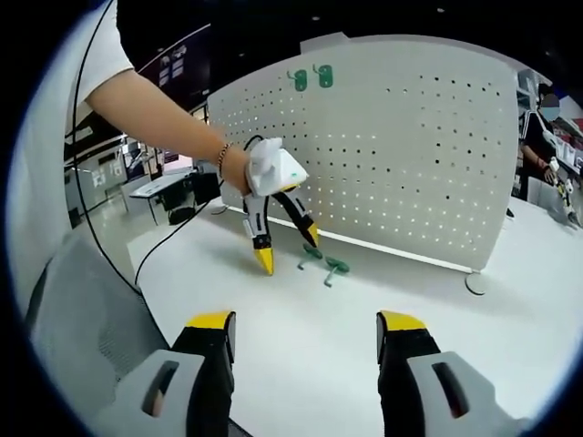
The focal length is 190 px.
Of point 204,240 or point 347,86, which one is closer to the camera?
point 347,86

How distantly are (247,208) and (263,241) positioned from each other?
0.188 feet

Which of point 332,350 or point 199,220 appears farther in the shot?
point 199,220

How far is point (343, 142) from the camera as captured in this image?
29.9 cm

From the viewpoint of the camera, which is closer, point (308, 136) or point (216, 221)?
point (308, 136)

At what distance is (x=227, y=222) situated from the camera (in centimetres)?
50.5

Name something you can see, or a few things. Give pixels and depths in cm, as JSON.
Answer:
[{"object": "panel", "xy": [410, 155], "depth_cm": 24.6}]

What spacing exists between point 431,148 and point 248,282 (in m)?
0.35

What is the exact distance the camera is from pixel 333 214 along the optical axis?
14.77 inches

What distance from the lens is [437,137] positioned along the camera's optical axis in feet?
0.68

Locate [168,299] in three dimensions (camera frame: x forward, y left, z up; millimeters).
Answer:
(251, 228, -130)

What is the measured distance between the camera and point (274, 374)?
0.520 feet

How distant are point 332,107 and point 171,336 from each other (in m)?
0.43

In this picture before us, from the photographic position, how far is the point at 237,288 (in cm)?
28.4

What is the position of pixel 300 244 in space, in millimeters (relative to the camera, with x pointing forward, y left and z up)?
(387, 5, -42)

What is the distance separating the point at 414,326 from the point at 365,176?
0.27 m

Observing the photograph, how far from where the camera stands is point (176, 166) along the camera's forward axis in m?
0.77

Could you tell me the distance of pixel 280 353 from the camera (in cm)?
18.4
